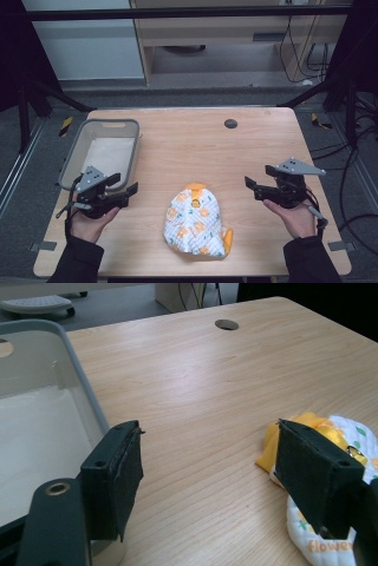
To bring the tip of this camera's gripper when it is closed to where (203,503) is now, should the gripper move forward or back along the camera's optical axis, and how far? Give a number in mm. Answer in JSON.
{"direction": "forward", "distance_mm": 129}

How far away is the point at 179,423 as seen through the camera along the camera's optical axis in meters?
0.312

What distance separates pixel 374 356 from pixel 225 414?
0.350 meters

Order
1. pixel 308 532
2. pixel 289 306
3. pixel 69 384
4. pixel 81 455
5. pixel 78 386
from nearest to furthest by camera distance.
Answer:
1. pixel 308 532
2. pixel 78 386
3. pixel 81 455
4. pixel 69 384
5. pixel 289 306

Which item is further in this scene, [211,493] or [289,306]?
[289,306]

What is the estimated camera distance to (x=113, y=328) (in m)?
0.462

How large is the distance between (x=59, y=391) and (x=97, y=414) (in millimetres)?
177

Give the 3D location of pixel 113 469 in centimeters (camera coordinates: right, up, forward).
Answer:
(-2.1, -1.3, 7.0)

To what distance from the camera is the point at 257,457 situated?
288mm

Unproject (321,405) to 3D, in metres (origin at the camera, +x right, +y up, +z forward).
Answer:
(0.187, 0.027, 0.365)

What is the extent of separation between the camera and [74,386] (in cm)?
28.3

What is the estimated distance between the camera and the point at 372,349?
0.499 meters

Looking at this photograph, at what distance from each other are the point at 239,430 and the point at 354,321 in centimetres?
77.3

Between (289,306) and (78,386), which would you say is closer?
(78,386)

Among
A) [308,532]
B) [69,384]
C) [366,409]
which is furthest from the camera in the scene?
[366,409]

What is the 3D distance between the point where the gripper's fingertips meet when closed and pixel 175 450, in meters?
0.172

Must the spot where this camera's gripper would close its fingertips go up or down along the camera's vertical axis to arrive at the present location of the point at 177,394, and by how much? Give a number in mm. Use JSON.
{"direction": "up", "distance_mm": 49}

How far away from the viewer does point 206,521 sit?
0.230 meters

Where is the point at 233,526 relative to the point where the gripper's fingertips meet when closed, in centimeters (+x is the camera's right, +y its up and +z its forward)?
(3.3, -8.4, 11.6)

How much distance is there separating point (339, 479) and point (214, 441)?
23.1cm

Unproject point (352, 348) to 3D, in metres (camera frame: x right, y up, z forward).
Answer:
(0.313, 0.146, 0.494)

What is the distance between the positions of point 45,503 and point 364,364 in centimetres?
53.8

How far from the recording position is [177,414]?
323 mm

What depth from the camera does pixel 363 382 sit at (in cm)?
41.5

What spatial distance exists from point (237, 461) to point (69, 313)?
1792 millimetres

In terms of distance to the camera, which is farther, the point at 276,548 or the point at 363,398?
the point at 363,398

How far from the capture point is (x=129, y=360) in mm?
396
